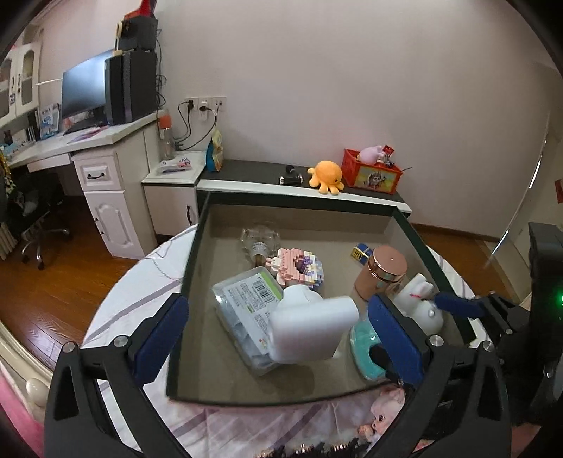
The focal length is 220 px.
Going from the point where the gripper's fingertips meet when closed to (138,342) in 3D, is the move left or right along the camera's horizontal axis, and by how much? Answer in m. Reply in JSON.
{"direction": "left", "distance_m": 0.052}

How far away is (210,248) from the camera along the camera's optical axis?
0.847 ft

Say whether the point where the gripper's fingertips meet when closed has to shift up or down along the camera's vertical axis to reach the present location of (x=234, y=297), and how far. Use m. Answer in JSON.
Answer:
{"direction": "down", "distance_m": 0.022}

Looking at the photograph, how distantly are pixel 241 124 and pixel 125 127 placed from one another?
0.654 meters

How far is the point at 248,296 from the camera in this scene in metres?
0.183

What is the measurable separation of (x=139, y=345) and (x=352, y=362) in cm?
18.6

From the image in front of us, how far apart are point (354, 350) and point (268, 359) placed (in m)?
0.086

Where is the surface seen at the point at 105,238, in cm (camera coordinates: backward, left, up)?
(-94.9, 96.6, -3.8)

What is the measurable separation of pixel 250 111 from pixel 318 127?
40.7 cm

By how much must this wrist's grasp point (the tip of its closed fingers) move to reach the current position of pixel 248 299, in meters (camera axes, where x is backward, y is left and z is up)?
(-0.050, 0.024, -0.024)

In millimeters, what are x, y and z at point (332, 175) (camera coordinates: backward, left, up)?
(-1034, -282, 281)

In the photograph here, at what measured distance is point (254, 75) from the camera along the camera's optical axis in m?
0.950

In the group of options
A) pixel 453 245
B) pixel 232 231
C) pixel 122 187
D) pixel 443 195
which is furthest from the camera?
pixel 453 245

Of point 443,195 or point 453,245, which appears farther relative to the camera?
point 453,245

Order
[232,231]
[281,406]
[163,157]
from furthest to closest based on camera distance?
1. [163,157]
2. [232,231]
3. [281,406]

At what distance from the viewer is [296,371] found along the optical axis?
16.3 centimetres

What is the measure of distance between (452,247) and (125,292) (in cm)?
227.6

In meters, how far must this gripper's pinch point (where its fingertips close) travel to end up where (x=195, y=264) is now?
0.102

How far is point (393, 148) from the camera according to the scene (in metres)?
1.217

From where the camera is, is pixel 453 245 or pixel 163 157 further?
pixel 453 245

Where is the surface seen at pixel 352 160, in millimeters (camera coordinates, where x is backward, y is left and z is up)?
(-1121, -426, 403)

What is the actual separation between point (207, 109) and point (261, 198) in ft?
3.521

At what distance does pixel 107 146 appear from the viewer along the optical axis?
2.081ft

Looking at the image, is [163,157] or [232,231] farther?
[163,157]

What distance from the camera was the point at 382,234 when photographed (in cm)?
32.9

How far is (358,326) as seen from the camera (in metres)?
0.193

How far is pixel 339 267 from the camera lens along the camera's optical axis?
26.6cm
